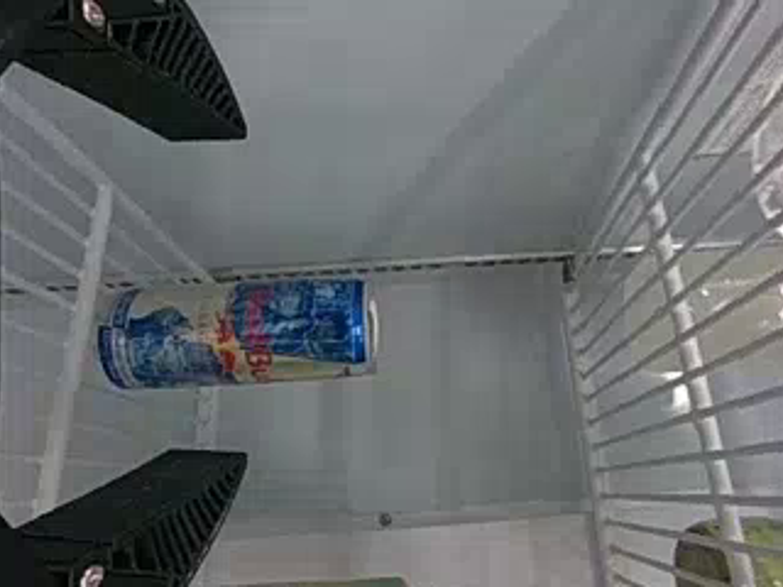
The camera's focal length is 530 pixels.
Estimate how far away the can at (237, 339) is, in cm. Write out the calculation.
Real span ≈ 4.9 cm
Endpoints: (234, 285), (240, 383)
Span in pixels = √((240 − 234)² + (383 − 285)²) = 98 px
Distance = focal length × real span / span in pixels = 530 × 4.9 / 98 = 26.5 cm
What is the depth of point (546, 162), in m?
0.301
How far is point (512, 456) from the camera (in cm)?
40.7
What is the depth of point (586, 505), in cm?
39.0
